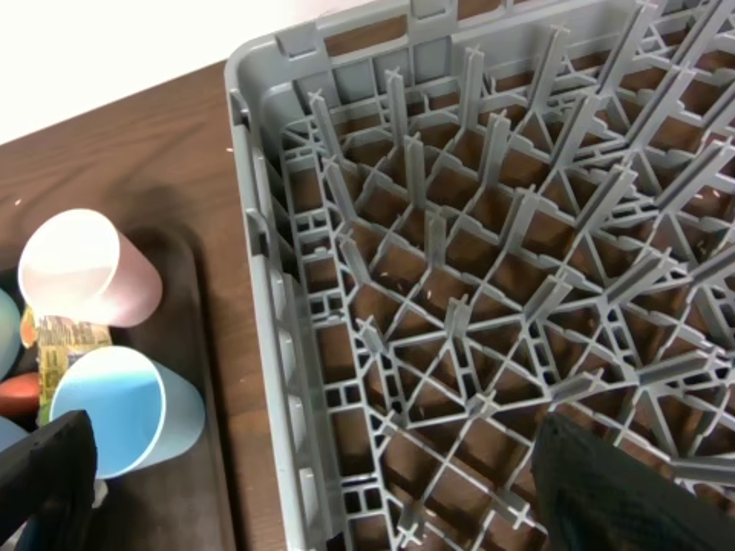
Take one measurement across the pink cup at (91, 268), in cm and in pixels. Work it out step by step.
Physical span ≈ 7.5 cm
Edge pixels: (84, 321), (100, 213)
Apparent span = √((100 - 84)² + (321 - 213)²) = 109 px
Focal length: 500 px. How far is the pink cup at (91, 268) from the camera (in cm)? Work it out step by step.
Depth = focal length × physical span / apparent span = 500 × 7.5 / 109 = 34.4 cm
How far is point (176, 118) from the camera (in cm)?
46.8
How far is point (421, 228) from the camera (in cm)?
37.0
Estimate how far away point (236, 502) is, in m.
0.344
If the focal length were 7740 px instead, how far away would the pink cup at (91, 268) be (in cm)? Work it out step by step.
Depth = focal length × physical span / apparent span = 7740 × 7.5 / 109 = 532.6 cm
